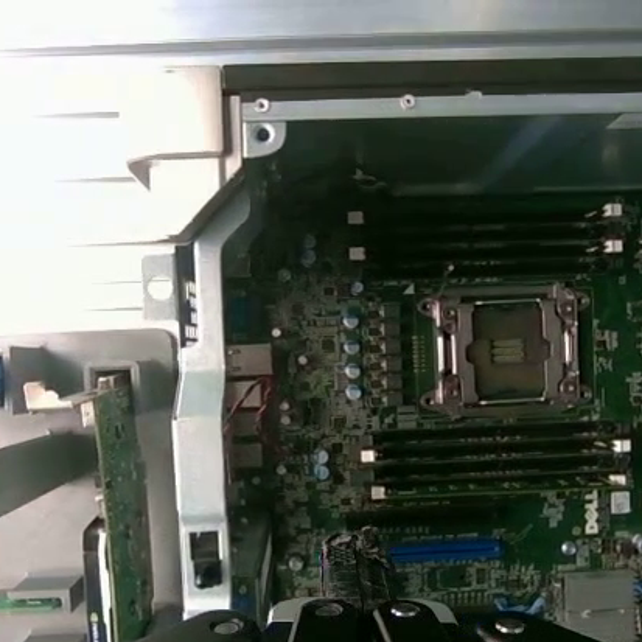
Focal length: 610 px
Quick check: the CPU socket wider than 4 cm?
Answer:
Yes.
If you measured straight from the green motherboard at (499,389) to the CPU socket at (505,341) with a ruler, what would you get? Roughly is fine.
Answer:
3 cm.
